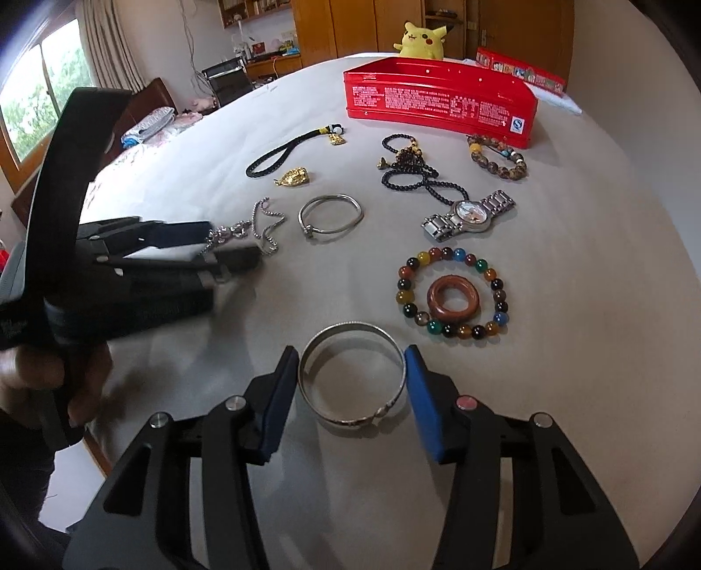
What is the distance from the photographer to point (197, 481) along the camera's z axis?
0.302 ft

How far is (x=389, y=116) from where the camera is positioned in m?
0.290

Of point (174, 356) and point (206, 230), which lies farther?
point (206, 230)

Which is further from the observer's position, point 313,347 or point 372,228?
point 372,228

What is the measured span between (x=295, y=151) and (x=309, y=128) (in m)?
0.068

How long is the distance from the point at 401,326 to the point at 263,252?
0.104m

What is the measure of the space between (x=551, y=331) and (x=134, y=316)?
20.6 cm

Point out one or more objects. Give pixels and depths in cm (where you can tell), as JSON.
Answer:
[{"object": "wide silver bangle", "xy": [351, 377]}, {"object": "open red tin box", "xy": [438, 94], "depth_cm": 24.0}, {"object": "white desk", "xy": [570, 307], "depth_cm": 12.8}]

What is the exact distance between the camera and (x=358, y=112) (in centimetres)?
30.0

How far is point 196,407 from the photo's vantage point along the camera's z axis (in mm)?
116

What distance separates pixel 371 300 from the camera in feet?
0.478

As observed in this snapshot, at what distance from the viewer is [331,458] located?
0.100 metres

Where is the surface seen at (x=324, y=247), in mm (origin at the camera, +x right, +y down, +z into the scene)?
(-17, -26, 172)

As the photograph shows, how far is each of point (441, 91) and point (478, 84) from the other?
22.5 centimetres

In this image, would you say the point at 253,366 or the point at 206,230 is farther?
the point at 206,230

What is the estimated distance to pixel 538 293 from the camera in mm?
136

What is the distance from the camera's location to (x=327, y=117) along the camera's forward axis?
31.9 centimetres

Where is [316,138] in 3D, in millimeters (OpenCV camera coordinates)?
(-41, -174, 278)
